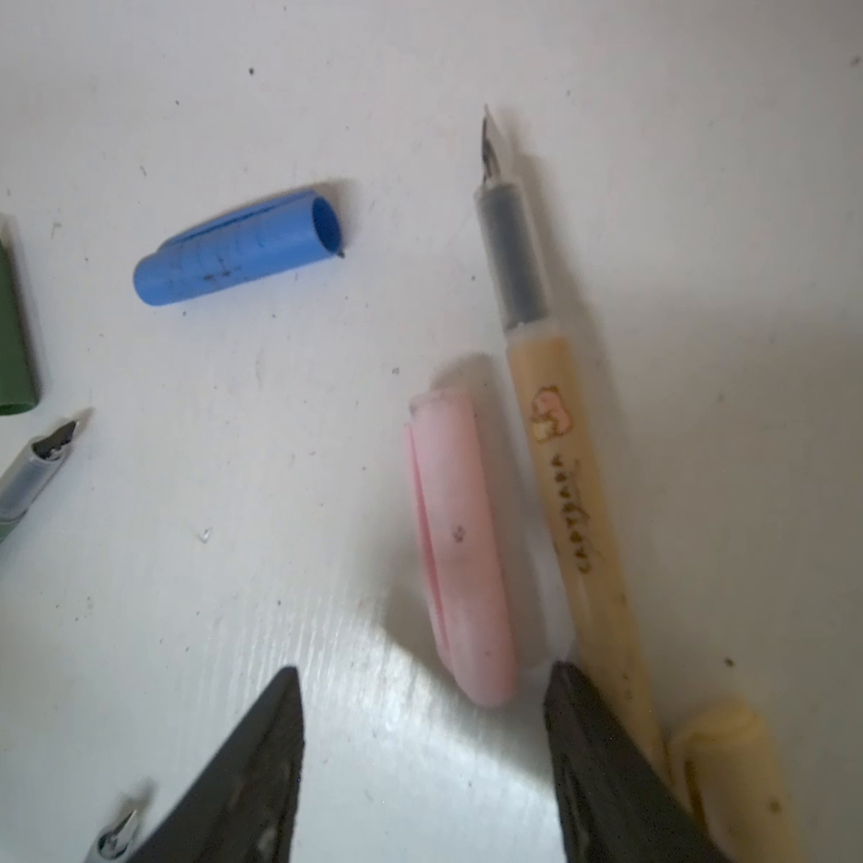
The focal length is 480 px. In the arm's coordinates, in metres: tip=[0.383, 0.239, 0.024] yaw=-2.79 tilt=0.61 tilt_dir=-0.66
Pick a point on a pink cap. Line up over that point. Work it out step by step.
Pink cap: at (458, 538)
Where the gripper would land: (443, 662)
Error right in the picture ~ 0.007 m
Error up in the picture ~ 0.028 m
Picture right, in the arm's axes = (cos(yaw), sin(yaw)) = (cos(-2.79), sin(-2.79)) = (-0.939, -0.344)
Picture up, in the arm's axes = (-sin(yaw), cos(yaw)) = (0.344, -0.939)
Move = error right * picture right + error up * picture up = 0.007 * (-0.939, -0.344) + 0.028 * (0.344, -0.939) = (0.003, -0.029) m
Target = tip + move = (0.383, 0.239) + (0.003, -0.029) = (0.386, 0.210) m
Distance to move = sqrt(0.003**2 + (-0.029)**2) = 0.029 m
Lined up to begin with (within 0.02 m)? 0.029 >= 0.02, so no
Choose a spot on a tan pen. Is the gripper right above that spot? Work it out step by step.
Tan pen: at (569, 479)
Where the gripper would land: (443, 662)
Error right in the picture ~ 0.028 m
Error up in the picture ~ 0.040 m
Picture right, in the arm's axes = (cos(yaw), sin(yaw)) = (cos(-2.79), sin(-2.79)) = (-0.939, -0.344)
Picture up, in the arm's axes = (-sin(yaw), cos(yaw)) = (0.344, -0.939)
Move = error right * picture right + error up * picture up = 0.028 * (-0.939, -0.344) + 0.040 * (0.344, -0.939) = (-0.013, -0.047) m
Target = tip + move = (0.383, 0.239) + (-0.013, -0.047) = (0.370, 0.192) m
Distance to move = sqrt((-0.013)**2 + (-0.047)**2) = 0.049 m
Lined up (within 0.02 m)? 0.049 >= 0.02, so no
